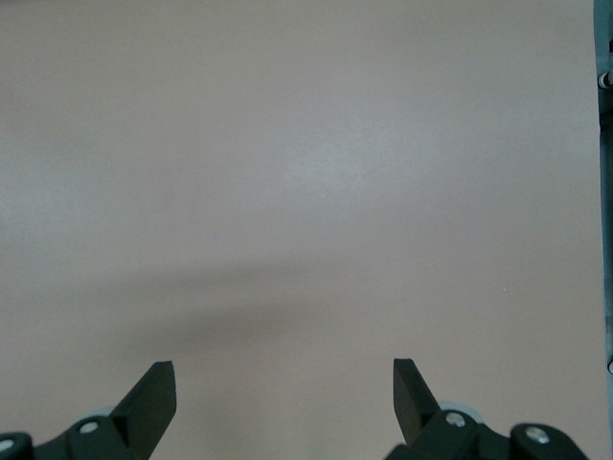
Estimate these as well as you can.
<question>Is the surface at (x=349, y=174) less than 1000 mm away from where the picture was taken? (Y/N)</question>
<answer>Y</answer>
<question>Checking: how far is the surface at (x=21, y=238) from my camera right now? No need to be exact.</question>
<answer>634 mm</answer>
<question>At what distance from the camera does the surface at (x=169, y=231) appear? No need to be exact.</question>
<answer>642 mm</answer>
